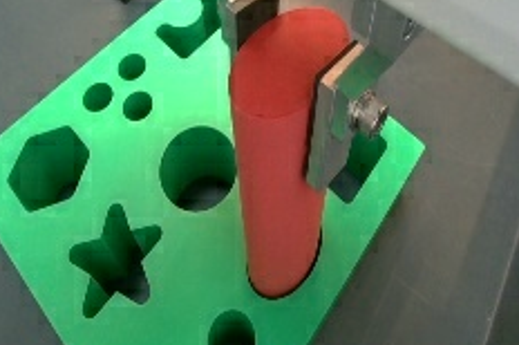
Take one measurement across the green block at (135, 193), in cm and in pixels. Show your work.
Real span ≈ 23.0 cm
Endpoints: (32, 112), (314, 333)
Span in the image = √((314 − 32)² + (333 − 112)²) = 358 px
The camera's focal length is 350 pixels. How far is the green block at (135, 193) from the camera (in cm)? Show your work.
Depth = focal length × real span / span in the image = 350 × 23.0 / 358 = 22.5 cm
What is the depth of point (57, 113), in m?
0.255
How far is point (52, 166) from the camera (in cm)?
26.8
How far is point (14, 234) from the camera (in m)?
0.219
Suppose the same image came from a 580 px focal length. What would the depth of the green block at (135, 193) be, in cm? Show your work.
Depth = focal length × real span / span in the image = 580 × 23.0 / 358 = 37.3 cm
